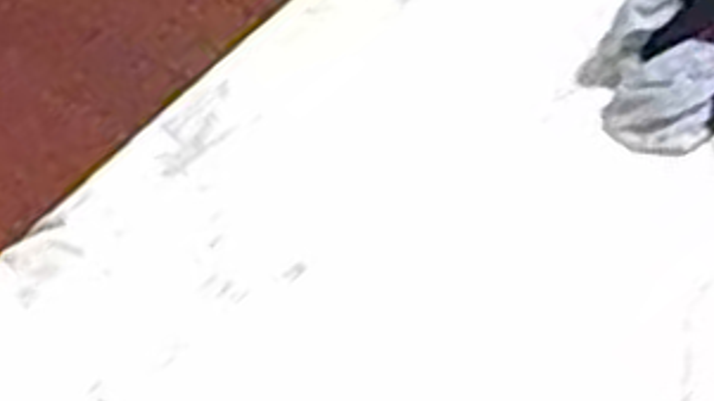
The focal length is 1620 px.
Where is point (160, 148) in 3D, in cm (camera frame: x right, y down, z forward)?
(-8.8, -2.3, 72.7)

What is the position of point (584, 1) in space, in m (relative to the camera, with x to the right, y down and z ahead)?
(0.112, -0.098, 0.797)

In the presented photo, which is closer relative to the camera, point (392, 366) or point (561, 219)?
point (392, 366)

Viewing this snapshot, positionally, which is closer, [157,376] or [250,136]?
[157,376]

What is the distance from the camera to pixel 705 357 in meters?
0.64

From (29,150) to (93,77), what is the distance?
3.30 inches

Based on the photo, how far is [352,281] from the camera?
2.132 ft

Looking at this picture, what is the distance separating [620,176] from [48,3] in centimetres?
62.6

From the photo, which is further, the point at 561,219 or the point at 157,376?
the point at 561,219

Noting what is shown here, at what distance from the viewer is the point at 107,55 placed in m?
1.21

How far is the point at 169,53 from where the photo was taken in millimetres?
1184

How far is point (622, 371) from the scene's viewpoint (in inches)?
24.83

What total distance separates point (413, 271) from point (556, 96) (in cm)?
14.4

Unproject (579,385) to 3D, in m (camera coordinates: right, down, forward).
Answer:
(0.086, 0.071, 0.625)

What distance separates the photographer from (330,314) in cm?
64.0

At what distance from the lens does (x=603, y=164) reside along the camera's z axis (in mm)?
731

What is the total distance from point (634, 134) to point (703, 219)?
0.179 feet

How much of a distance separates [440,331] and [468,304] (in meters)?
0.02

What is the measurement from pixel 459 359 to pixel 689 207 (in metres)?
0.14

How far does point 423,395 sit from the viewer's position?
619 mm

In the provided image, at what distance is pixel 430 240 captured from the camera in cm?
68.1
